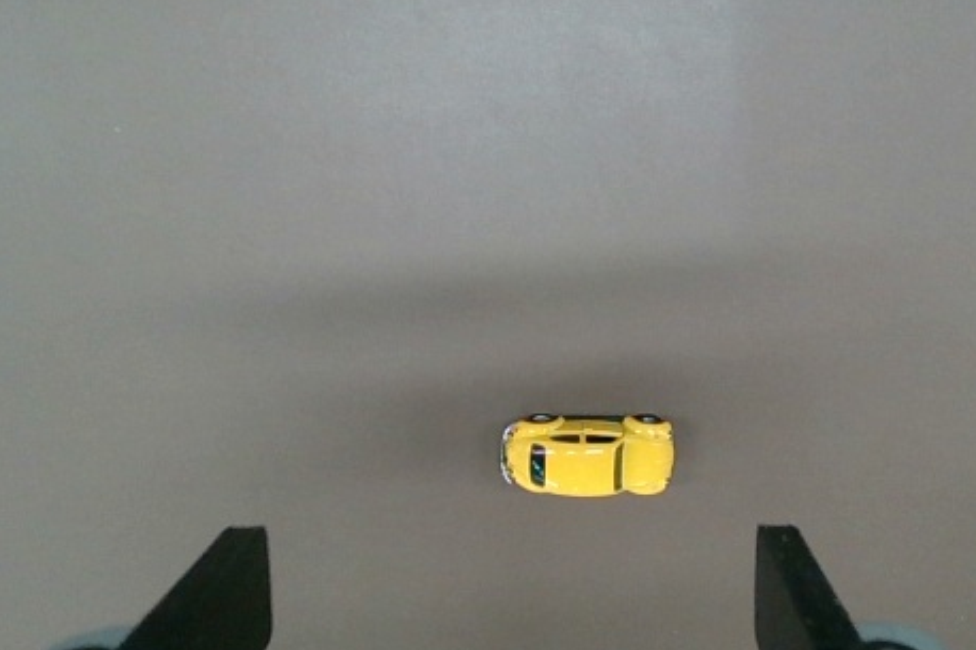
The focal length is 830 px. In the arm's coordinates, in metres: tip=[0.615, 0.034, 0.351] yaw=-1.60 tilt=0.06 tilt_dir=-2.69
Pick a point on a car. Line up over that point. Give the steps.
Car: pixel (587, 459)
Going straight down, the gripper lands at: (536, 251)
Gap right in the image ~ 0.028 m
Gap up in the image ~ -0.121 m
Image right, in the arm's axes = (cos(yaw), sin(yaw)) = (cos(-1.60), sin(-1.60)) = (-0.029, -1.000)
Image up, in the arm's axes = (-sin(yaw), cos(yaw)) = (1.000, -0.029)
Move = gap right * image right + gap up * image up = 0.028 * (-0.029, -1.000) + (-0.121) * (1.000, -0.029) = (-0.122, -0.024) m
New position = tip + move = (0.615, 0.034) + (-0.122, -0.024) = (0.493, 0.010) m
Length of the move = sqrt((-0.122)**2 + (-0.024)**2) = 0.124 m
Lined up already (within 0.02 m)? 0.124 >= 0.02, so no
